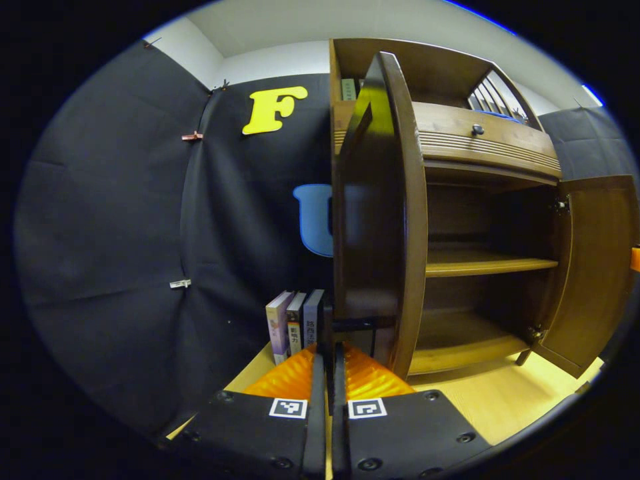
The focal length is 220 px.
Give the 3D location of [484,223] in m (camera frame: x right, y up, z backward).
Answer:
(0.624, 0.078, -0.636)

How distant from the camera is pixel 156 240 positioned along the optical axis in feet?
2.095

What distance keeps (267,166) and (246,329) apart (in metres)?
0.835

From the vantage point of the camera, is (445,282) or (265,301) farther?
(265,301)

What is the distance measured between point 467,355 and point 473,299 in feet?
1.169

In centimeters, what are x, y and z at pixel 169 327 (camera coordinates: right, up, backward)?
(-62.8, -39.9, -64.6)

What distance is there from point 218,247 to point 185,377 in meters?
0.739

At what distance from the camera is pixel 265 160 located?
81.4 cm

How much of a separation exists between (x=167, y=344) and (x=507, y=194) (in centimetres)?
144.7

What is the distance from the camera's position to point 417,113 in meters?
0.323

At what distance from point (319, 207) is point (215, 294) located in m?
0.634

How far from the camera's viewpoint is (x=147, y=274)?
58.4 centimetres

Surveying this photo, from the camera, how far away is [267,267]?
2.802ft

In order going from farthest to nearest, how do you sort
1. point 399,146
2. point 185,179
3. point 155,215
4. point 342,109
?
point 185,179 > point 155,215 > point 342,109 > point 399,146

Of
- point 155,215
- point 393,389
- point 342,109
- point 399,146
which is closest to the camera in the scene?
point 393,389

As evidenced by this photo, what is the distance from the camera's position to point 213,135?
0.808 meters

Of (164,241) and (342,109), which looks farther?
(164,241)

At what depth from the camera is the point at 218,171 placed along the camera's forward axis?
816 mm

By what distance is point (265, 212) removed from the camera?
833 millimetres

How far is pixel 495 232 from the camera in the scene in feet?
1.959

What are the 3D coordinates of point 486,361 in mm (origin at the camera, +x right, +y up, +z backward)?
(430, -359, -338)

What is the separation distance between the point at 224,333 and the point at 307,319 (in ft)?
2.040

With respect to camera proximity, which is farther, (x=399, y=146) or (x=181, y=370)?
(x=181, y=370)
